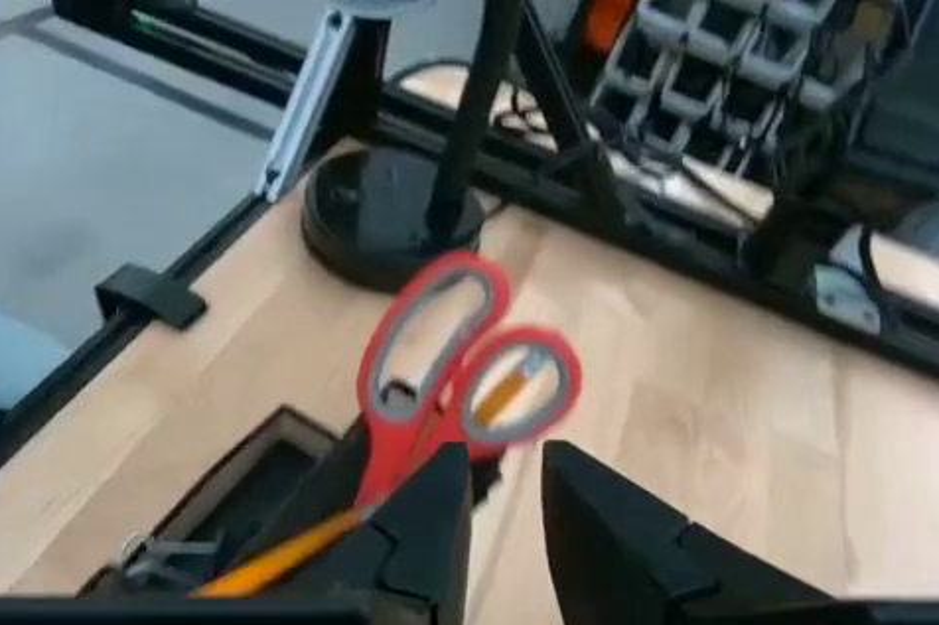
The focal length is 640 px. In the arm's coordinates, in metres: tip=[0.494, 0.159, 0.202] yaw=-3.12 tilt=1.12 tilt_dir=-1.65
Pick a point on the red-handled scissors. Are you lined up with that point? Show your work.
Red-handled scissors: pixel (438, 365)
Going straight down, the gripper lands: below the picture
Error right in the picture ≈ 0.004 m
Error up in the picture ≈ 0.091 m
Picture right, in the arm's axes = (cos(yaw), sin(yaw)) = (cos(-3.12), sin(-3.12)) = (-1.000, -0.022)
Picture up, in the arm's axes = (-sin(yaw), cos(yaw)) = (0.022, -1.000)
Move = error right * picture right + error up * picture up = 0.004 * (-1.000, -0.022) + 0.091 * (0.022, -1.000) = (-0.002, -0.091) m
Goal = tip + move = (0.494, 0.159) + (-0.002, -0.091) = (0.492, 0.068) m
Distance to move = sqrt((-0.002)^2 + (-0.091)^2) = 0.091 m
Lined up (within 0.02 m)? 0.091 >= 0.02, so no
